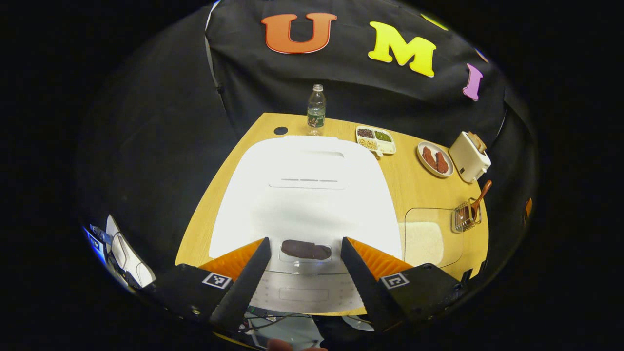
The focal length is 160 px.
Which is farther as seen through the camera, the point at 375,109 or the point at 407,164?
the point at 375,109

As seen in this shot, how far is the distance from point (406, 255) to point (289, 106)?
0.811 meters

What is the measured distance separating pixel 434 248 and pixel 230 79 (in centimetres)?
110.8

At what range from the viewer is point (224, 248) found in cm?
14.7

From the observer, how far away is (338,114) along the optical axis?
2.295 feet

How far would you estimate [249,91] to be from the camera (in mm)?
630

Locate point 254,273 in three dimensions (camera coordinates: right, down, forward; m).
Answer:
(-0.045, 0.086, 0.096)

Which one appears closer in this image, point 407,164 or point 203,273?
point 203,273

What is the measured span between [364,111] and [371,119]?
63 millimetres

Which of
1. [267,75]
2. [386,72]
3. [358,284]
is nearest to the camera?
[358,284]

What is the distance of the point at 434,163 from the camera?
46.8cm

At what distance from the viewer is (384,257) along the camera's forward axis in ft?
0.346

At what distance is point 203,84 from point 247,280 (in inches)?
33.83

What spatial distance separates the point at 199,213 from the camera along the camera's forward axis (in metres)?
0.345

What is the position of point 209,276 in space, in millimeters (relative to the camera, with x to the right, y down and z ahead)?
(-64, 70, 62)

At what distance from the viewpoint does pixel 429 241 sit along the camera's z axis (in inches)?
11.57

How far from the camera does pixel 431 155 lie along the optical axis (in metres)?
0.494

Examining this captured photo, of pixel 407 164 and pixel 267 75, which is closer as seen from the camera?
pixel 407 164

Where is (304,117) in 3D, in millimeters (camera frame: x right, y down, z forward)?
(-29, -301, 629)

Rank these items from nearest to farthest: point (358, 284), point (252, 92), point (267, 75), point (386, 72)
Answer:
1. point (358, 284)
2. point (386, 72)
3. point (267, 75)
4. point (252, 92)

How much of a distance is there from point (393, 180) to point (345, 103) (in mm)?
467

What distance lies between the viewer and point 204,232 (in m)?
0.314

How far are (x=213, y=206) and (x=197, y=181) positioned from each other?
1.670 ft
